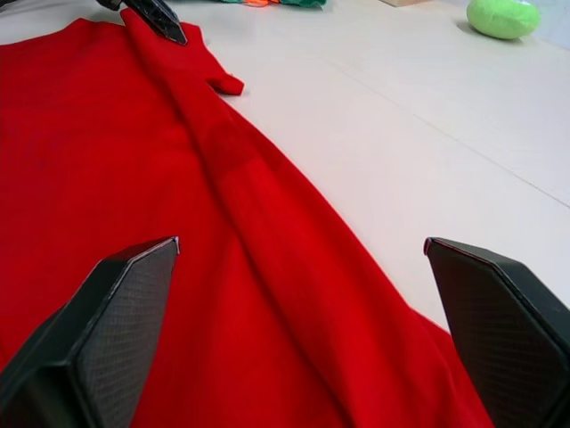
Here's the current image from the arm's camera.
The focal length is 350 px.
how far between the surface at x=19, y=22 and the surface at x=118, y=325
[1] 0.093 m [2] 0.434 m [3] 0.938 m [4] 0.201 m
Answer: [2] 0.434 m
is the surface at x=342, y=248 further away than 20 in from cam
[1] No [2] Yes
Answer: [1] No
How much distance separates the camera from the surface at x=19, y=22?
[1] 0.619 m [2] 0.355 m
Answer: [2] 0.355 m
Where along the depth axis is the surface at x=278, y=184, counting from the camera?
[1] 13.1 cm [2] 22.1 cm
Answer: [2] 22.1 cm
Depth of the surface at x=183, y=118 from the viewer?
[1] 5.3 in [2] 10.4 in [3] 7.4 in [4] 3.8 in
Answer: [2] 10.4 in
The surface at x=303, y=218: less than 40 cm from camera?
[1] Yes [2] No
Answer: [1] Yes
